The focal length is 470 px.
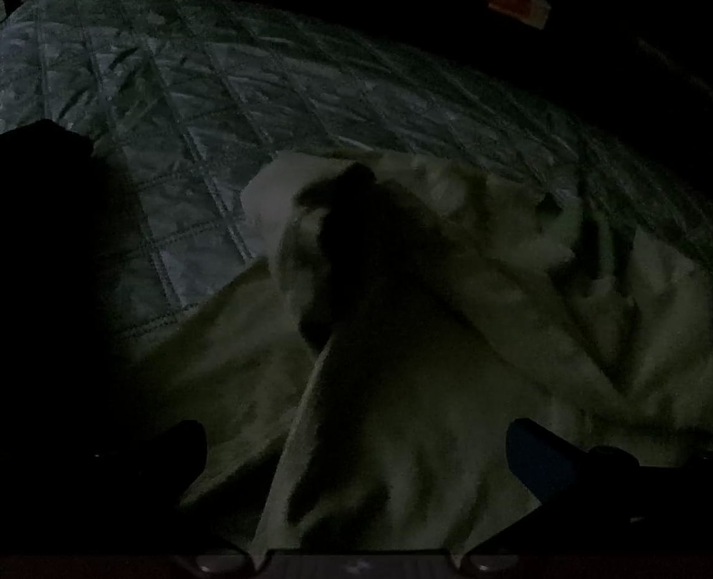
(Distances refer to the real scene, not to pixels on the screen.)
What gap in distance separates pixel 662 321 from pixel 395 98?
0.28 metres

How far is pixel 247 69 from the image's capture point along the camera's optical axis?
1.123ft

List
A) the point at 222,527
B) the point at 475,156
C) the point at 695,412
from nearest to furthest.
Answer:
1. the point at 222,527
2. the point at 695,412
3. the point at 475,156

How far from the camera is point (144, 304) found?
236 mm

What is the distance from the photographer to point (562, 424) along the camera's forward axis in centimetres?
24.6

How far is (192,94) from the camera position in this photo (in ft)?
1.05

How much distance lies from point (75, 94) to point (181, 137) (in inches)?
4.73

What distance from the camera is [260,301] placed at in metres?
0.25

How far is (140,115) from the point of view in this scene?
30.0 centimetres

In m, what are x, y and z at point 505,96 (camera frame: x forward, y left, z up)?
(0.388, -0.141, 0.184)

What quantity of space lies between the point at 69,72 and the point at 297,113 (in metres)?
0.22

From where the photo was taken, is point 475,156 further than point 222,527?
Yes

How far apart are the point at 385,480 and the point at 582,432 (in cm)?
12.9

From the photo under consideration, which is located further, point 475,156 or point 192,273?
point 475,156

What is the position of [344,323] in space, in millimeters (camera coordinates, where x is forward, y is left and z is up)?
(229, 6, -17)

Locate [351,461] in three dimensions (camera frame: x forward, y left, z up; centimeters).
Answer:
(21.5, 0.2, -8.5)

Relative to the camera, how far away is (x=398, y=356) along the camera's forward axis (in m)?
0.25

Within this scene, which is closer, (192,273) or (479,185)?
(192,273)

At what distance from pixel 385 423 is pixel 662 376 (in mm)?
202

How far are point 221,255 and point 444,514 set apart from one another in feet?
0.63

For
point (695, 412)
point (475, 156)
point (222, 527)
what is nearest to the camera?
point (222, 527)

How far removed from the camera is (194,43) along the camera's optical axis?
0.35 metres

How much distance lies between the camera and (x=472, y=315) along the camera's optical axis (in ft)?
0.87
